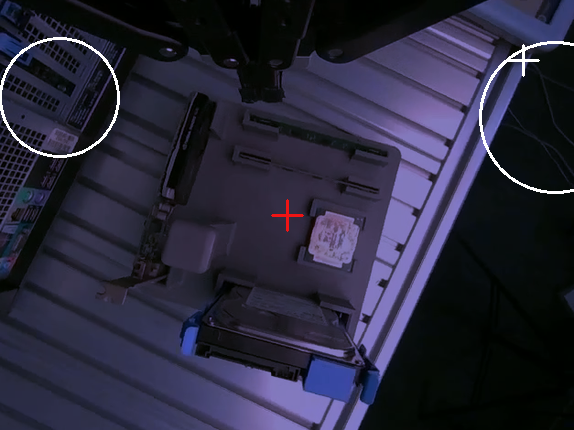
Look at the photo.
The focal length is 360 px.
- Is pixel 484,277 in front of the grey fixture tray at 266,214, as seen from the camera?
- No.
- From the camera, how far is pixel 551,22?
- I'd say 0.34 m.
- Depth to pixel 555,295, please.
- About 1.19 m from the camera.
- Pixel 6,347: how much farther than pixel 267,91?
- By about 0.22 m.
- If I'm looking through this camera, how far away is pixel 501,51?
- The depth is 0.37 m.
